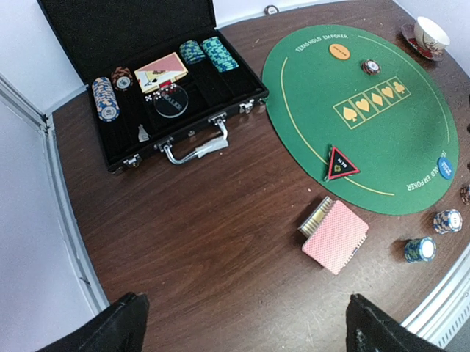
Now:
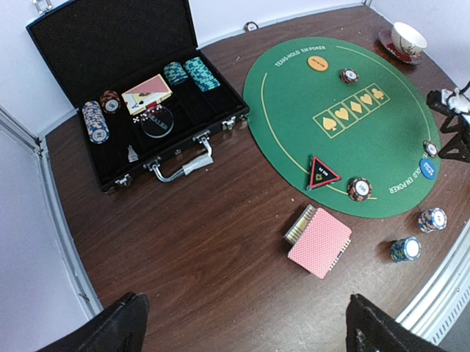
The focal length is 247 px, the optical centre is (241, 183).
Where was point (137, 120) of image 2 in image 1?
[150, 99]
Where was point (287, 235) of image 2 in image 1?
[302, 227]
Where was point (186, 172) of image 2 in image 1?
[199, 155]
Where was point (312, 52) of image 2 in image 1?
[334, 40]
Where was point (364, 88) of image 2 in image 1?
[386, 80]
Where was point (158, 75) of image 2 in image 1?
[174, 53]
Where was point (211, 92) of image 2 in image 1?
[229, 73]
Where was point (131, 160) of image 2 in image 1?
[141, 139]
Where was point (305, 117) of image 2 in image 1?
[325, 105]
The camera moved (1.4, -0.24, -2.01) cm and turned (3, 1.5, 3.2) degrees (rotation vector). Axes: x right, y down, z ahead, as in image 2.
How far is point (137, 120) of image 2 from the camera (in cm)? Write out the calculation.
In image 1: (150, 99)
Lens distortion: too large to triangulate
Depth by eye ≈ 42.5 cm
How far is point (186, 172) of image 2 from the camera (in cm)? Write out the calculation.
In image 1: (199, 155)
Lens distortion: small
Corrected for the turn = (199, 155) rotated by (-3, -1.5, -3.2) degrees = (191, 170)
Shift in x = 191 − 186 = 5 px, too small to triangulate
Depth by eye ≈ 40.5 cm
